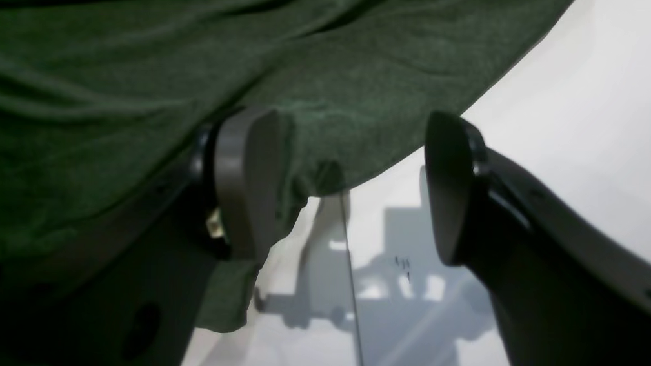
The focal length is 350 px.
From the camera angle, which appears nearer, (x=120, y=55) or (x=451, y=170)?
(x=451, y=170)

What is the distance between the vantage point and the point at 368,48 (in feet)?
0.67

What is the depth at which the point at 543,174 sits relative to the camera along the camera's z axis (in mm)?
201

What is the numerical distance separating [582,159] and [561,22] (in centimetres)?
8.0

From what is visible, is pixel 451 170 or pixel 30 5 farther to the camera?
pixel 30 5

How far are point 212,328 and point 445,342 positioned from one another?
144 millimetres

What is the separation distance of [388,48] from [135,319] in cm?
18.6

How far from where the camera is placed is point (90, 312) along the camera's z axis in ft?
0.19

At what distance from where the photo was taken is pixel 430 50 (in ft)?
0.65

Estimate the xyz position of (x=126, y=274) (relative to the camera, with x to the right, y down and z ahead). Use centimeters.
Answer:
(-3.4, 1.6, 6.4)

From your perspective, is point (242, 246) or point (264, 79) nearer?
point (242, 246)

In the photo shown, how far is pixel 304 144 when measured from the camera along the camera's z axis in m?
0.21

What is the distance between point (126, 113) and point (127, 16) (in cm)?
6.1

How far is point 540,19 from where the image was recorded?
0.18 metres

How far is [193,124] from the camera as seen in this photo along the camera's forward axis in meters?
0.23

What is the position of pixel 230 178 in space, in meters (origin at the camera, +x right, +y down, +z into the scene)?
(-0.022, -0.001, 0.085)

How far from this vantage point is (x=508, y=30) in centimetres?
18.8

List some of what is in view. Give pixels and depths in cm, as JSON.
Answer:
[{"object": "t-shirt", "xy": [191, 30], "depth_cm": 22.1}, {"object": "table", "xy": [644, 94], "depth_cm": 18.7}]
